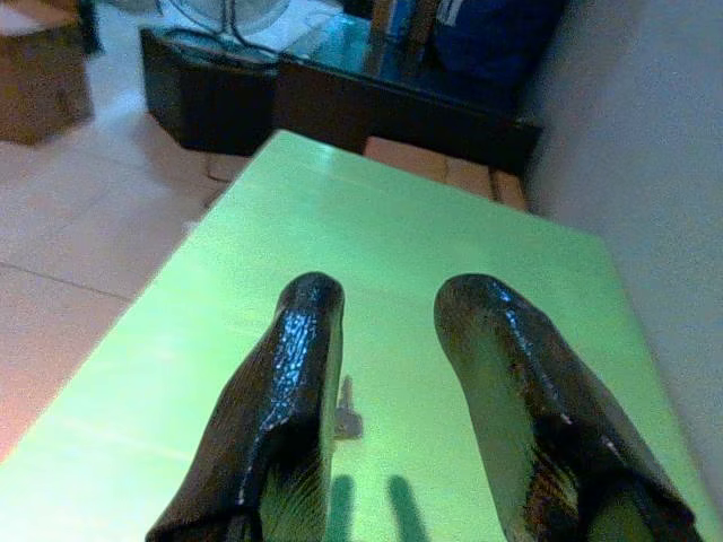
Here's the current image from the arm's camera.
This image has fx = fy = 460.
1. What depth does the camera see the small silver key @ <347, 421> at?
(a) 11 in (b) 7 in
a
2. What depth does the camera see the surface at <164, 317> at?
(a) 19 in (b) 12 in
b
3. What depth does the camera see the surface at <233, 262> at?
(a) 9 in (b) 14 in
b
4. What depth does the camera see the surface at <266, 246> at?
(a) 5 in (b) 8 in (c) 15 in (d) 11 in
c
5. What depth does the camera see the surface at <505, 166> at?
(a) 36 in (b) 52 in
a
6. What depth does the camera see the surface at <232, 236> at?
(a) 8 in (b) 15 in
b
